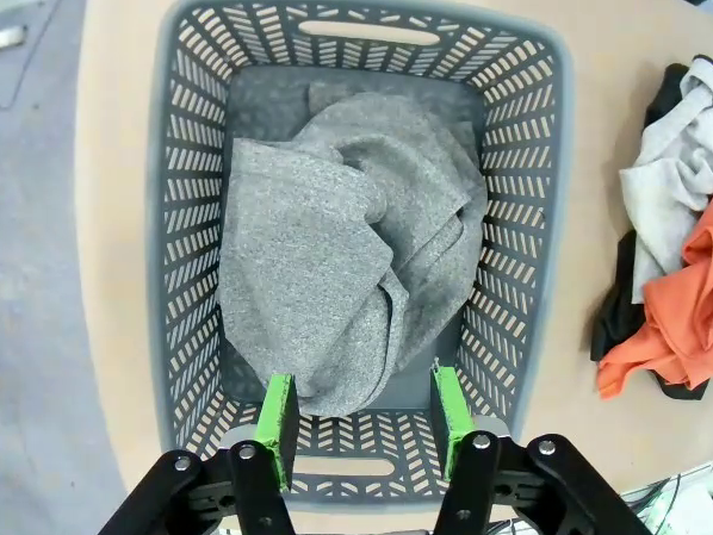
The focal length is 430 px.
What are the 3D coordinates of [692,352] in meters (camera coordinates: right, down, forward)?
(0.298, 0.076, 0.297)

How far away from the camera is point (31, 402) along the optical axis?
1266mm

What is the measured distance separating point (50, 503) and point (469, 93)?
216.3 cm

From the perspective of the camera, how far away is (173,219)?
0.228m

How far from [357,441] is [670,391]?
0.369m

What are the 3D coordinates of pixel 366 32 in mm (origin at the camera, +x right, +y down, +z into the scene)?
(7, -149, 247)

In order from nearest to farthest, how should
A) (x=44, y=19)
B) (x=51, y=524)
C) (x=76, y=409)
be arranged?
(x=44, y=19) → (x=76, y=409) → (x=51, y=524)

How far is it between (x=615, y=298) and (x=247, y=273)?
1.051ft

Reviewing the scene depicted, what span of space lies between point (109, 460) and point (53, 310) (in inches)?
23.84

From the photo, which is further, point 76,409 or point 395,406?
point 76,409

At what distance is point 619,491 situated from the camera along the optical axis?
0.433 m

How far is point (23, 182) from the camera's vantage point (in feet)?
3.662

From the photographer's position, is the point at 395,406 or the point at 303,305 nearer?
the point at 303,305

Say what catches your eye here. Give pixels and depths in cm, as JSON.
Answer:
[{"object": "dark grey T-shirt", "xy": [336, 274], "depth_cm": 25.1}, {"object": "light grey sweatshirt", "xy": [682, 167], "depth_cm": 28.2}]

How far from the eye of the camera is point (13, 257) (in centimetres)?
115.9

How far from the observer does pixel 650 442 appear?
0.418m

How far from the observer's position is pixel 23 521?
1.399 m

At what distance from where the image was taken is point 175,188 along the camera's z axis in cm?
22.8
